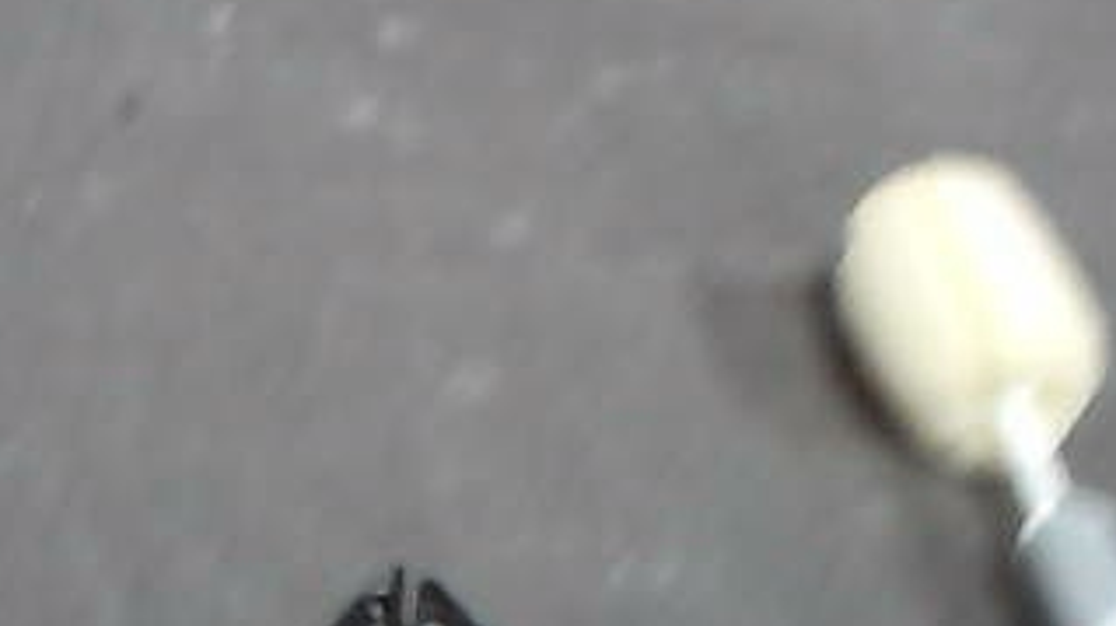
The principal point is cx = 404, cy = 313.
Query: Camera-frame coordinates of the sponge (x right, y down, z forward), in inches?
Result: (5.4, -0.1, 15.3)
